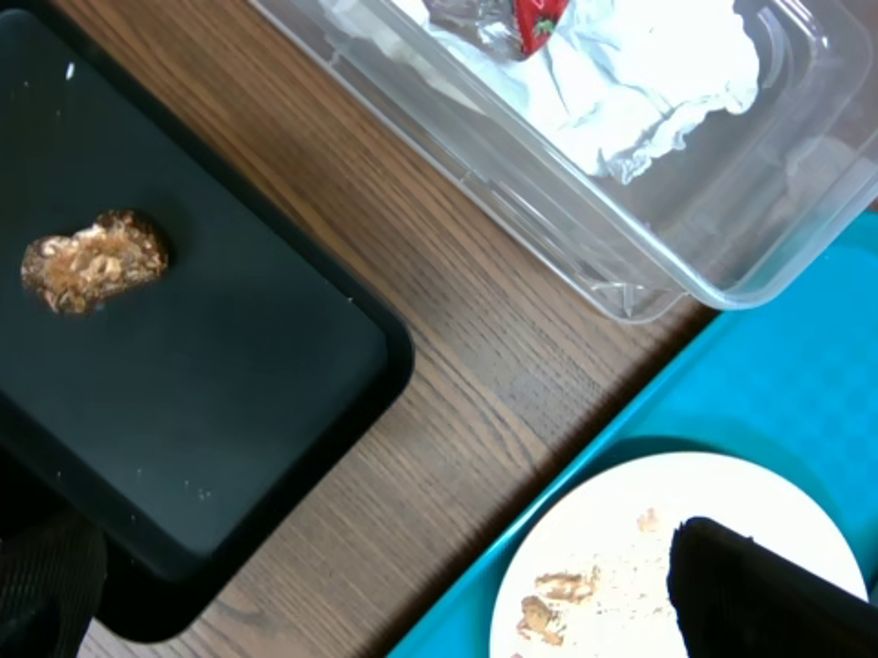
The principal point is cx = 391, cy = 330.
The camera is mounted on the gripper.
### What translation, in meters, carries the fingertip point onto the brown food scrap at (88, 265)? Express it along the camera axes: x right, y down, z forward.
(-0.138, -0.064, 0.177)

